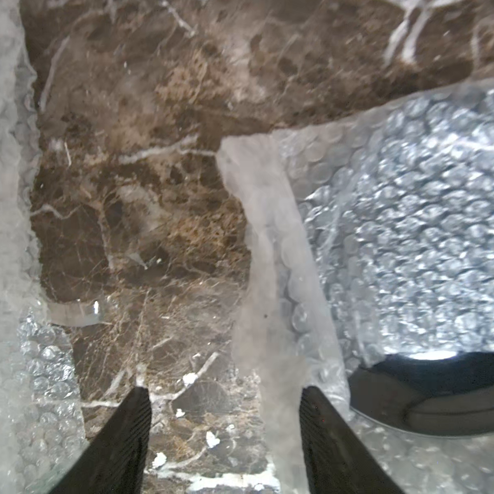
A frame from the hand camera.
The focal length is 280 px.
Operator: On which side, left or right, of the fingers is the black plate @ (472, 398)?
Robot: Right.
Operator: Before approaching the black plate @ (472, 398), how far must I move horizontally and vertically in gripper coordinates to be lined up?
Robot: 11.9 cm to the right and 3.1 cm down.
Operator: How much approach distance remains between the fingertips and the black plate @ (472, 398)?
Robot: 2.4 cm.
